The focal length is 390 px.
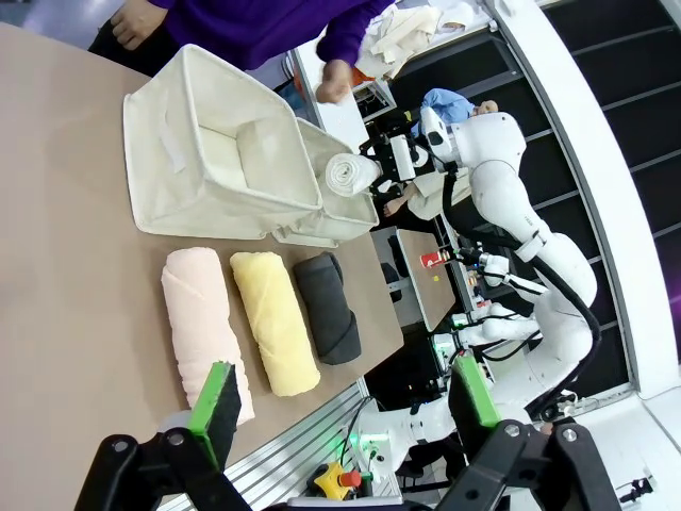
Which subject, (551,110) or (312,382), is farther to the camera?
(551,110)

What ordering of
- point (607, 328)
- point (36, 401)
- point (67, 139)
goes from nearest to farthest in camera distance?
1. point (36, 401)
2. point (67, 139)
3. point (607, 328)

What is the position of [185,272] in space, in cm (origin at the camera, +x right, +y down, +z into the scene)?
(-17.8, 1.2, 42.2)

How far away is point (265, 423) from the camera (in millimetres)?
525

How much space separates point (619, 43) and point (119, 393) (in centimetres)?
512.9

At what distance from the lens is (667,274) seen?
2.989 meters

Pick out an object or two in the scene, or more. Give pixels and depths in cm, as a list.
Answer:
- pink towel (204, 325): 41.3 cm

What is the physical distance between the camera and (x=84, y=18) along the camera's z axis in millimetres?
1256

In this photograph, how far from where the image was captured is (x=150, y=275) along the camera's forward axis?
17.18 inches

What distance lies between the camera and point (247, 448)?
1.547 ft

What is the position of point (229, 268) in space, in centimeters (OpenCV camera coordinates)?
(-17.1, 1.1, 58.1)

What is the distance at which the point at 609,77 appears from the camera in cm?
318.4

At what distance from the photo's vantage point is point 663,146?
2.947 metres

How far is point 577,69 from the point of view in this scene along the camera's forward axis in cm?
335.1

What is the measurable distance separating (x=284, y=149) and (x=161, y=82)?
0.267 meters

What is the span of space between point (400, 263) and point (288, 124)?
62.37 inches

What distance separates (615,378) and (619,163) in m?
2.344

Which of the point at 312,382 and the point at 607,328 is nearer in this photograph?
the point at 312,382
